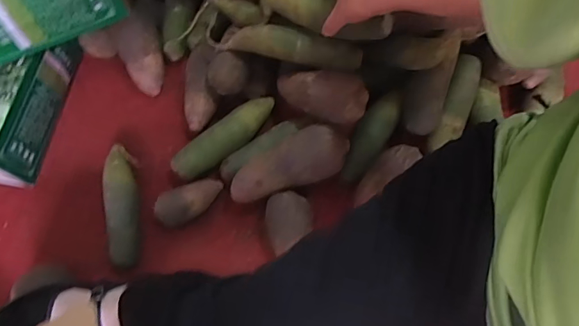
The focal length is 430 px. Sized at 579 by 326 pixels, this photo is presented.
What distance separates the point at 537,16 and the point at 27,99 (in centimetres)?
70.6

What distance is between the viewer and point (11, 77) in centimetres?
66.2

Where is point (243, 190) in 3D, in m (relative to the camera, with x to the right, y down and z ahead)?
(-0.071, 0.043, 0.668)

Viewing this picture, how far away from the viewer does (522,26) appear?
274 mm

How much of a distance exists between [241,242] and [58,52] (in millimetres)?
449

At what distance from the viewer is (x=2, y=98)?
0.648 meters

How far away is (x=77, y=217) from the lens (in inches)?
29.34

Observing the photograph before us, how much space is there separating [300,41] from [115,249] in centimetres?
41.8

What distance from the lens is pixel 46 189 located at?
0.753m

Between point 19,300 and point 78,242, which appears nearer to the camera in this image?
point 19,300

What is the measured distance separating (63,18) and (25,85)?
121 millimetres

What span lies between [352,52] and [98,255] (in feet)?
1.761

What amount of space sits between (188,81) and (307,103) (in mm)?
226

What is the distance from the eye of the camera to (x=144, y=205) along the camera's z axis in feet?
2.349

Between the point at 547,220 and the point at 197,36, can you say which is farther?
the point at 197,36

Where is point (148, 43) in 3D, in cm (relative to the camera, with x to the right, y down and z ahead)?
(-24.0, -20.3, 73.3)

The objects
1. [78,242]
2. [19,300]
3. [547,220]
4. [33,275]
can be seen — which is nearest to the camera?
[547,220]

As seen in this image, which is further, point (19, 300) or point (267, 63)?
point (267, 63)

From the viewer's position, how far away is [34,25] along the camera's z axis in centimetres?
62.9

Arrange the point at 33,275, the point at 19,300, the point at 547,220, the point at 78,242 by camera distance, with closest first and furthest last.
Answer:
1. the point at 547,220
2. the point at 19,300
3. the point at 33,275
4. the point at 78,242

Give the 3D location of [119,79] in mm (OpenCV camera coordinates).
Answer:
(-318, -156, 806)

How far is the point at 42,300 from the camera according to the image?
0.586 m

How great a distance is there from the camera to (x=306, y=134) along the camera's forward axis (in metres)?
0.664
